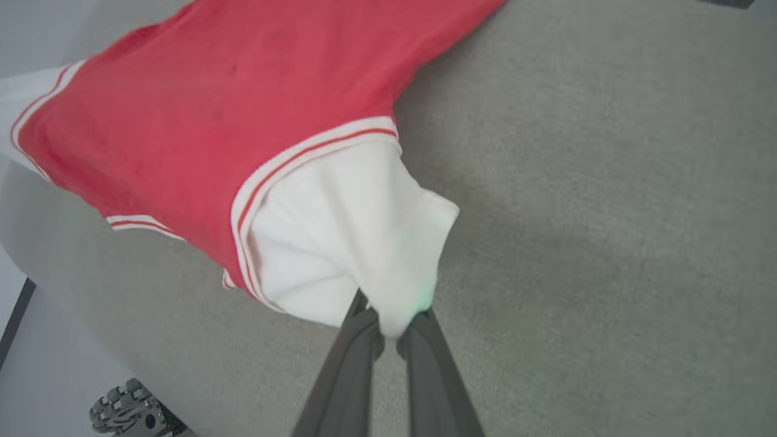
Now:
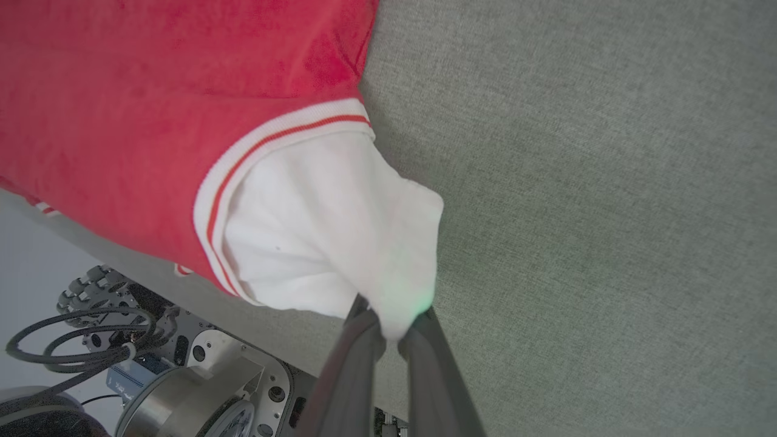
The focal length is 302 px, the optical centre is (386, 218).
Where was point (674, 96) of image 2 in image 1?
[605, 338]
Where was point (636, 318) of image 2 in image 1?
out of view
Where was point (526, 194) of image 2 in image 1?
[501, 406]
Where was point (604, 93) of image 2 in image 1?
[552, 333]
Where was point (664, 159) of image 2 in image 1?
[604, 386]
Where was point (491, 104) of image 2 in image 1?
[471, 334]
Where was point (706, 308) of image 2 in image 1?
out of view
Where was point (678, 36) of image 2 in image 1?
[603, 294]
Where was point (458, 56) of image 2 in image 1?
[446, 298]
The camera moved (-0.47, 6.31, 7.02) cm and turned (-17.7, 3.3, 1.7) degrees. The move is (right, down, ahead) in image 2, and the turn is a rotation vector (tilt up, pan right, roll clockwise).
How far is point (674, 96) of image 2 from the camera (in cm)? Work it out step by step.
In image 1: (605, 338)
Lens distortion: too large to triangulate
Depth by eye ≈ 12.5 cm
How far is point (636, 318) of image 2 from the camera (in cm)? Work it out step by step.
In image 1: out of view, so can't triangulate
Depth by eye ≈ 13.9 cm
